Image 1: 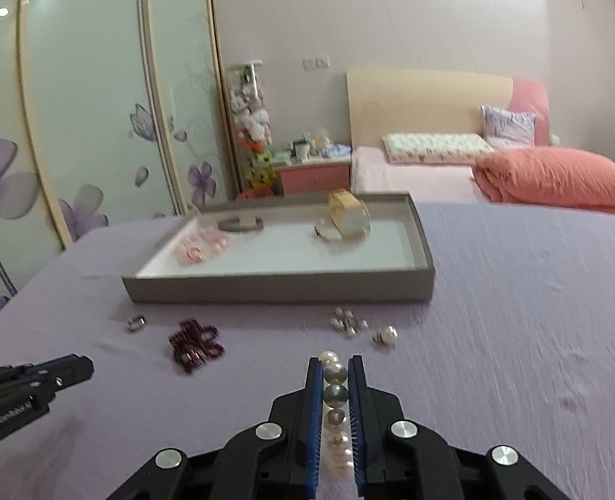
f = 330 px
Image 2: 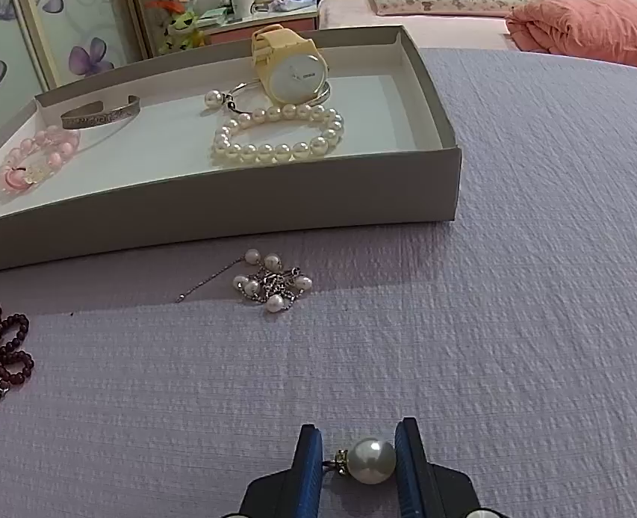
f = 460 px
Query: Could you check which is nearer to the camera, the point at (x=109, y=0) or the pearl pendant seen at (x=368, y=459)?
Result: pearl pendant seen at (x=368, y=459)
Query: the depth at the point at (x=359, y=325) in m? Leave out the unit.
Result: 0.16
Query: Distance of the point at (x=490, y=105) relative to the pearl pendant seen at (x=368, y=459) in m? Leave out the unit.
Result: 0.24
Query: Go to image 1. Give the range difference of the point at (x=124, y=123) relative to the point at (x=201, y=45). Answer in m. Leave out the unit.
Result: -0.59
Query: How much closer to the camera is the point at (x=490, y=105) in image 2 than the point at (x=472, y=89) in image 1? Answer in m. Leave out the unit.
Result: 1.58
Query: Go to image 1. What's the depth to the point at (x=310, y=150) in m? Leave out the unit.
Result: 2.12
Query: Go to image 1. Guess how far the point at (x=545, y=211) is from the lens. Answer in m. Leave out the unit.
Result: 0.43
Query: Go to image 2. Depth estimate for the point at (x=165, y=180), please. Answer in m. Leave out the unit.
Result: 0.17
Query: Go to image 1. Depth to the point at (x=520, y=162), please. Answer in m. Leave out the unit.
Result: 1.04
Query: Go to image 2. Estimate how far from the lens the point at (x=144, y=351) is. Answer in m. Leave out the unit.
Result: 0.16
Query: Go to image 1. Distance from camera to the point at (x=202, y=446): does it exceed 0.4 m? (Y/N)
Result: N
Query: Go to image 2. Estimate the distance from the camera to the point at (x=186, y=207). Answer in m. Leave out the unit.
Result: 0.18
